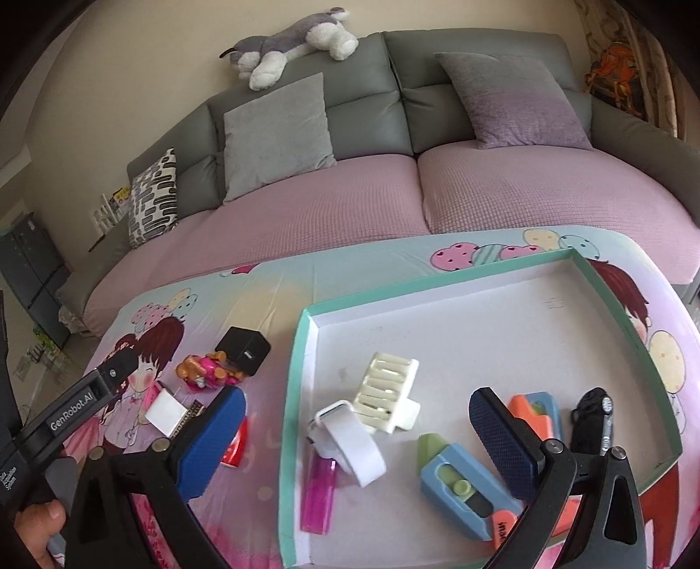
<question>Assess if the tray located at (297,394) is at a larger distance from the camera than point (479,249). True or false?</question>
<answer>False</answer>
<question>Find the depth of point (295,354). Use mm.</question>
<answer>That's 226 millimeters.</answer>
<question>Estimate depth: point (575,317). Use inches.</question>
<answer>It's 7.4 inches away.</answer>
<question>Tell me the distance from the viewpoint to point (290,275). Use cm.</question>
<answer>Depth: 36.2 centimeters.</answer>
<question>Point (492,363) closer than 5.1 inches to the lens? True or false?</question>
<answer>False</answer>
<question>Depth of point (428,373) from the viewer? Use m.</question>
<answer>Estimated at 0.207 meters.</answer>
